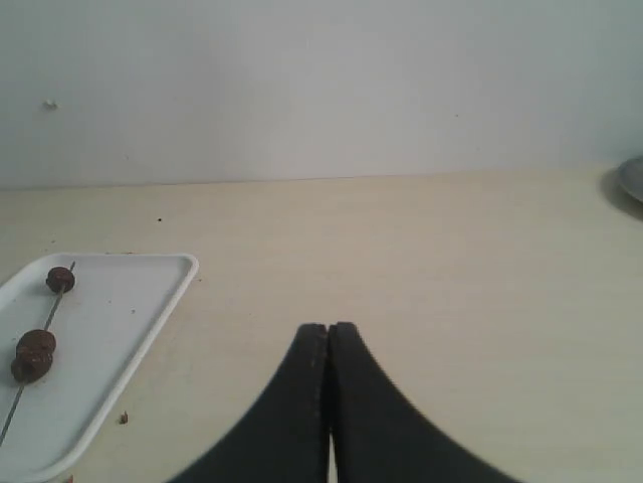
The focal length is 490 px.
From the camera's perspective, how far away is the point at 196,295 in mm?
471

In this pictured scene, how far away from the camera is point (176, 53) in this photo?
60.6cm

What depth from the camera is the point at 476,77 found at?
0.590 meters

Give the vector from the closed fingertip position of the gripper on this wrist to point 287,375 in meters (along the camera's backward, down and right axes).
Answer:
(0.029, -0.005, -0.007)

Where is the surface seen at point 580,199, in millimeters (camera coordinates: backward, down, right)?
(-576, -25, 300)

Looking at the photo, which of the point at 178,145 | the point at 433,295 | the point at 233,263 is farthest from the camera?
the point at 178,145

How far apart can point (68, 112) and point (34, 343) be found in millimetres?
379

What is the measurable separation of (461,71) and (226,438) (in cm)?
58.3

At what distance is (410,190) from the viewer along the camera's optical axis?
633mm

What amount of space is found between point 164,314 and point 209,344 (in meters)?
0.053

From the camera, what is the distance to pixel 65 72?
634mm

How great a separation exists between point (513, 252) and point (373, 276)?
0.471 feet

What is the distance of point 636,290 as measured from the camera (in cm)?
42.5

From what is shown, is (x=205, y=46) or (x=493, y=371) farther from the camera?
(x=205, y=46)

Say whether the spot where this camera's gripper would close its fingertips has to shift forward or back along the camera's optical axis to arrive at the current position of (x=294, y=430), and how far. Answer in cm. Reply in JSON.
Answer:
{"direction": "back", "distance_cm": 4.6}

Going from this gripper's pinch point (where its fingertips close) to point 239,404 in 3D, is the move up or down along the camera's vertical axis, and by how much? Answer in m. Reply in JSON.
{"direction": "down", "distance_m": 0.096}

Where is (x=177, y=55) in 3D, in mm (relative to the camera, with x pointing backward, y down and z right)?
(-607, -201, -173)

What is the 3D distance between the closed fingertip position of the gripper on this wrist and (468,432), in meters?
0.240

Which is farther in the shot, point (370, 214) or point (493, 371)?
point (370, 214)

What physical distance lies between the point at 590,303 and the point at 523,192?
0.213m

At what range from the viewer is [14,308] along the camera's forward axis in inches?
18.51

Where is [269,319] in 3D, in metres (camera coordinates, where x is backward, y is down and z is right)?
(-0.431, 0.086, -0.043)

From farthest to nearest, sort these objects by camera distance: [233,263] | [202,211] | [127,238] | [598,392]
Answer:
1. [202,211]
2. [127,238]
3. [233,263]
4. [598,392]

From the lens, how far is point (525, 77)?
1.919 feet

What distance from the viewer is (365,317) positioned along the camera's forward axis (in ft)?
1.389

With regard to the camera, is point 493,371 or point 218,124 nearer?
point 493,371

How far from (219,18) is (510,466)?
52.5 cm
